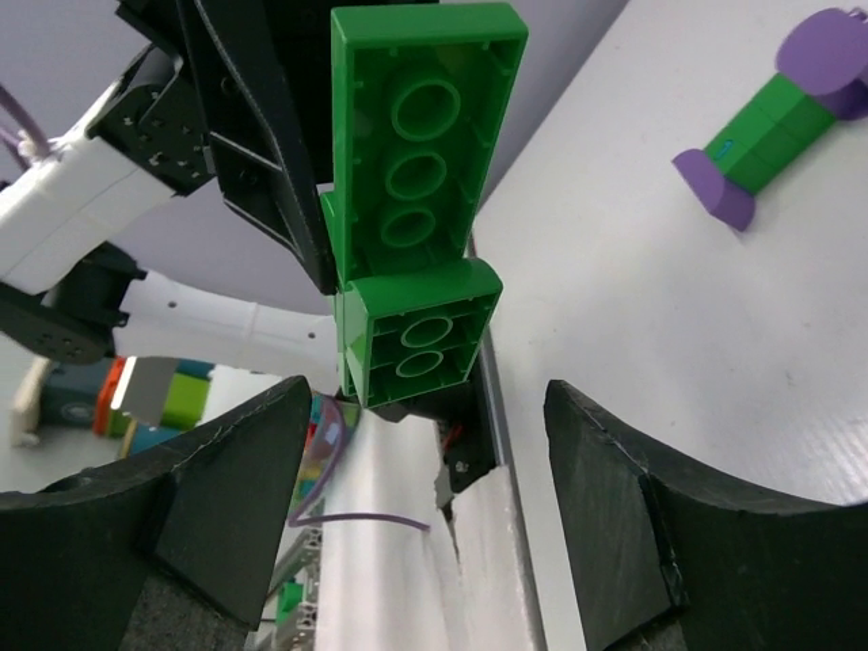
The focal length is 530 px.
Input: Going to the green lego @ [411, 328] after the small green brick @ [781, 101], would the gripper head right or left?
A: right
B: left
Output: B
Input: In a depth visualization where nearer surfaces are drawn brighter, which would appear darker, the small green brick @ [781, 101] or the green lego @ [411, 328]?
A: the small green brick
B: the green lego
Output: A
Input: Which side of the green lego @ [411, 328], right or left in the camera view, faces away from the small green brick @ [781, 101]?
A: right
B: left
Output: B
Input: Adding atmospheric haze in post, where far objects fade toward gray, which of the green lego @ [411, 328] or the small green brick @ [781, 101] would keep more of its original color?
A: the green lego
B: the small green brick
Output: A
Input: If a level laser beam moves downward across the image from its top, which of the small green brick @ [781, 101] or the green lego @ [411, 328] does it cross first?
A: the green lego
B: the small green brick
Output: B
